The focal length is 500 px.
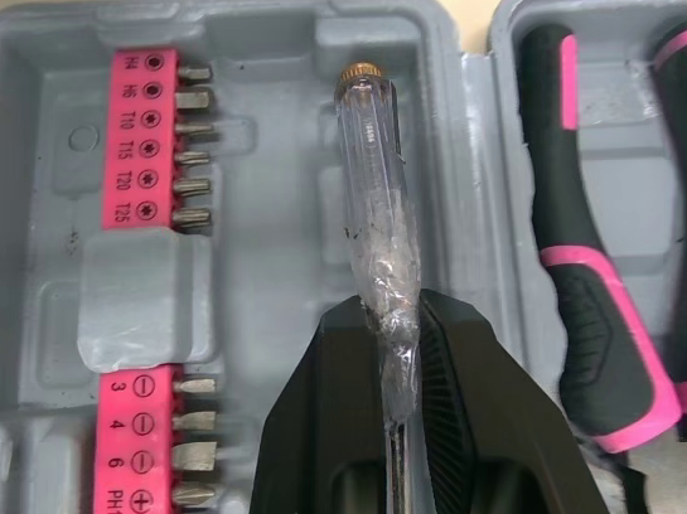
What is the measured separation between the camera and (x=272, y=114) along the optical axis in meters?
0.125

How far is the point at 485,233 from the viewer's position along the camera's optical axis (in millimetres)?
108

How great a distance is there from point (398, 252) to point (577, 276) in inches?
1.64

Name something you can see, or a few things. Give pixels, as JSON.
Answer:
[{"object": "clear-handled screwdriver", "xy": [371, 173]}]

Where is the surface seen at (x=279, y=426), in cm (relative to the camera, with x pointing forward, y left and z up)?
(6.6, 0.9, -2.3)

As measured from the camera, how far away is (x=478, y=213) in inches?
4.30

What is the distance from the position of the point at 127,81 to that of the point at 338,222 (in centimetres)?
6.2

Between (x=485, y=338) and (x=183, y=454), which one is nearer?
(x=485, y=338)

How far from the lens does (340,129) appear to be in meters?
0.111

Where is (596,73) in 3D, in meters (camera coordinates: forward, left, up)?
(0.126, -0.065, 0.047)

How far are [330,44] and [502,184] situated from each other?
0.053 meters

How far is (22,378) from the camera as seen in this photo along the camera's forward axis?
0.370 feet

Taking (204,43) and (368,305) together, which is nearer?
(368,305)

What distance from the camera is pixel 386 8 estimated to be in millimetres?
119

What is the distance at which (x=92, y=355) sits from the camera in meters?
0.104

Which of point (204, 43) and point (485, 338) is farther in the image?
point (204, 43)

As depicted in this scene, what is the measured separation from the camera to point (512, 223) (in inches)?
4.33

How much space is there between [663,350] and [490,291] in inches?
1.71
